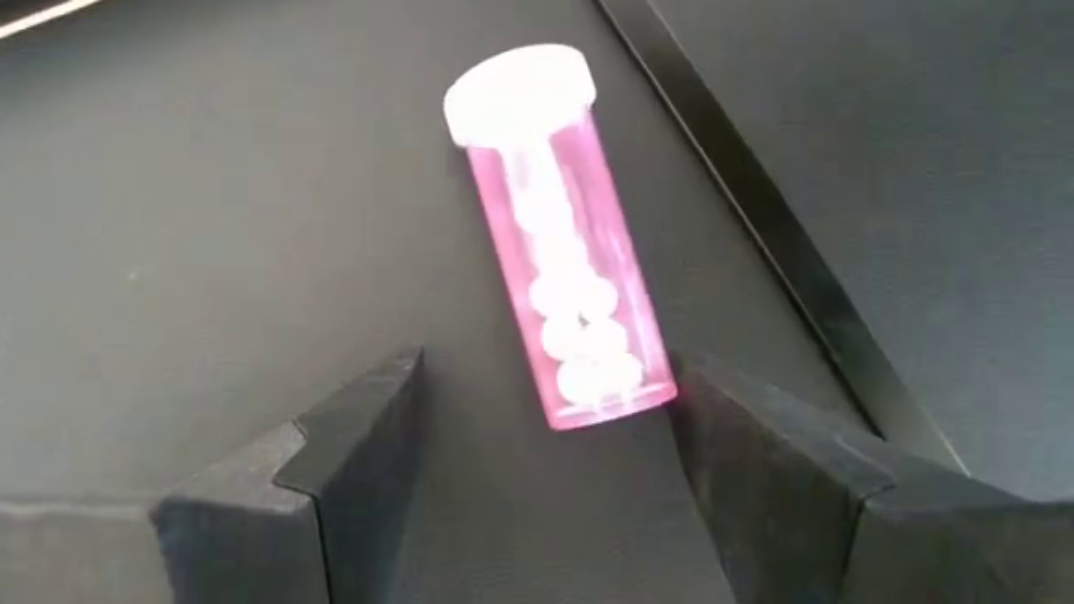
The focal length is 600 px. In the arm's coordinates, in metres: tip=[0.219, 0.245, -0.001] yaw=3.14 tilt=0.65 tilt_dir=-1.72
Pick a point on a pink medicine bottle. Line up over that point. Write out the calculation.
Pink medicine bottle: pixel (562, 273)
Spot straight below the gripper: (544, 382)
Error right in the picture ≈ 0.001 m
Error up in the picture ≈ 0.017 m
Picture right, in the arm's axes = (cos(yaw), sin(yaw)) = (cos(3.14), sin(3.14)) = (-1.000, 0.002)
Picture up, in the arm's axes = (-sin(yaw), cos(yaw)) = (-0.002, -1.000)
Move = error right × picture right + error up × picture up = 0.001 × (-1.000, 0.002) + 0.017 × (-0.002, -1.000) = (-0.001, -0.017) m
New position = tip + move = (0.219, 0.245) + (-0.001, -0.017) = (0.218, 0.228) m
Distance to move = √((-0.001)² + (-0.017)²) = 0.017 m
Already lined up (within 0.02 m)? 0.017 < 0.02, so yes
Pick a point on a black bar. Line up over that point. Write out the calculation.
Black bar: pixel (726, 181)
Spot straight below the gripper: (544, 382)
Error right in the picture ≈ 0.039 m
Error up in the picture ≈ 0.042 m
Picture right, in the arm's axes = (cos(yaw), sin(yaw)) = (cos(3.14), sin(3.14)) = (-1.000, 0.002)
Picture up, in the arm's axes = (-sin(yaw), cos(yaw)) = (-0.002, -1.000)
Move = error right × picture right + error up × picture up = 0.039 × (-1.000, 0.002) + 0.042 × (-0.002, -1.000) = (-0.039, -0.042) m
New position = tip + move = (0.219, 0.245) + (-0.039, -0.042) = (0.180, 0.203) m
Distance to move = √((-0.039)² + (-0.042)²) = 0.057 m
Already lined up (within 0.02 m)? 0.057 ≥ 0.02, so no
